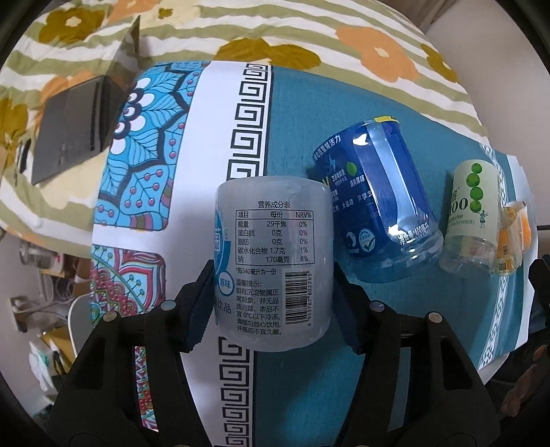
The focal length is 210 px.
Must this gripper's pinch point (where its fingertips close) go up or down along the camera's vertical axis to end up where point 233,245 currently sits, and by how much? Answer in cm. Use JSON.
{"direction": "up", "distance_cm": 2.1}

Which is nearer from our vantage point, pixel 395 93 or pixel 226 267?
pixel 226 267

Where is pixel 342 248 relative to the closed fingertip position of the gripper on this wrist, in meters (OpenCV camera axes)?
(0.050, -0.008, 0.014)

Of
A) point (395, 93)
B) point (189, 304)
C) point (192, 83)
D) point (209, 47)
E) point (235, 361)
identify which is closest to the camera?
point (189, 304)

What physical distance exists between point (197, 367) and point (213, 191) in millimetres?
133

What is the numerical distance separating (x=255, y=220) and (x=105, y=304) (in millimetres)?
139

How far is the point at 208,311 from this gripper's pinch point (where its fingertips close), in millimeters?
54

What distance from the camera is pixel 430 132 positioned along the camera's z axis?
18.7 centimetres

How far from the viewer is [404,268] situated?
3.67 inches

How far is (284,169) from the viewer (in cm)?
15.0

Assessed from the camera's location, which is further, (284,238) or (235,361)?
(235,361)

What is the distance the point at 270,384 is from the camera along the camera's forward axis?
12.4 centimetres

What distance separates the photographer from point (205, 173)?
0.141 meters

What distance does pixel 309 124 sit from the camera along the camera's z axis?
0.160 meters

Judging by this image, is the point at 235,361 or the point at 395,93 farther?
the point at 395,93

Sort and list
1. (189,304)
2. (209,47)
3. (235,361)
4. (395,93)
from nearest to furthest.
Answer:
1. (189,304)
2. (235,361)
3. (209,47)
4. (395,93)

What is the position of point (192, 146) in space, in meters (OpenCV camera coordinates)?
(-0.059, -0.047, 0.143)

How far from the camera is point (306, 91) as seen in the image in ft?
0.544

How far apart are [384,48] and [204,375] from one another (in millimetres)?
828

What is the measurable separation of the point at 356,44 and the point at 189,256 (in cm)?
66.6

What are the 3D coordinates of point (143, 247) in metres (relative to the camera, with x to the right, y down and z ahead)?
(-0.091, 0.025, 0.127)

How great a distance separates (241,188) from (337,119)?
0.417 feet

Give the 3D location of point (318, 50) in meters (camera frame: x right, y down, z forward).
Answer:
(0.113, -0.402, 0.411)

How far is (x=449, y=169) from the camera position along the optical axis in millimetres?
182

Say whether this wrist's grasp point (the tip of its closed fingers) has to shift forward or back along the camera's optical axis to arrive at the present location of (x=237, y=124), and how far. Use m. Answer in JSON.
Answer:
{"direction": "forward", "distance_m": 0.020}

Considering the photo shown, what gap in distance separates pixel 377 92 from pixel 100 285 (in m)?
0.598

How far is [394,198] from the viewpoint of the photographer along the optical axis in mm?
94
